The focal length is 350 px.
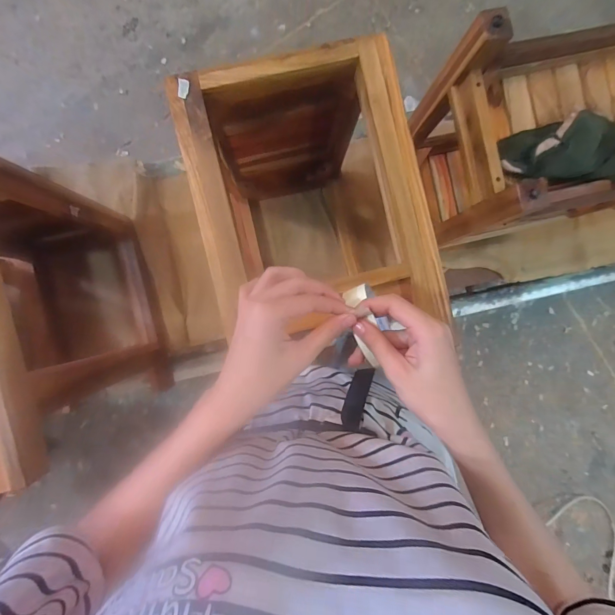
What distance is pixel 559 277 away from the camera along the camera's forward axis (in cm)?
105.0

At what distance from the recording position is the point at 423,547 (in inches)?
6.61

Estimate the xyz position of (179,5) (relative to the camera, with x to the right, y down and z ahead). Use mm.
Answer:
(-500, -1175, 1350)

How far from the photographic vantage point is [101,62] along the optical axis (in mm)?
1363

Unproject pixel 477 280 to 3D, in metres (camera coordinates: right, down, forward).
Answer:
(0.509, -0.080, 1.039)

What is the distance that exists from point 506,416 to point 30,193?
1.71 m

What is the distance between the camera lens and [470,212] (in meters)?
0.66

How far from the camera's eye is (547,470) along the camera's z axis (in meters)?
1.46

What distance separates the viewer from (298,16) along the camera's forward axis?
1.33 m

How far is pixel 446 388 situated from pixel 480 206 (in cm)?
47.9

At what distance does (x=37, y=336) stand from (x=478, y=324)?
1.50m

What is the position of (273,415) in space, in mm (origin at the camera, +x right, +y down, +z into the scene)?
(-36, 116, 373)

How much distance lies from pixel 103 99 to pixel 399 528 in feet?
5.45

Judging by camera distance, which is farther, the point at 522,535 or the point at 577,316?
the point at 577,316

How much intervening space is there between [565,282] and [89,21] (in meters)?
1.92

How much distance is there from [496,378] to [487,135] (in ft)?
3.73

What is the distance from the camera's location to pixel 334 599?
0.15m

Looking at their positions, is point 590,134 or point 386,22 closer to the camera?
point 590,134

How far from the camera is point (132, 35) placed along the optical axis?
1301 millimetres

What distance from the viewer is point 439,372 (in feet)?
0.90

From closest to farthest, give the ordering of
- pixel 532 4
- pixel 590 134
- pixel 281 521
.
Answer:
pixel 281 521, pixel 590 134, pixel 532 4

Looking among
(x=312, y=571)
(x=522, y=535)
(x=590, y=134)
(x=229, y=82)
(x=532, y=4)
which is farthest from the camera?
(x=532, y=4)

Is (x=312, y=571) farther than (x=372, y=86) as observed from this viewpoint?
No
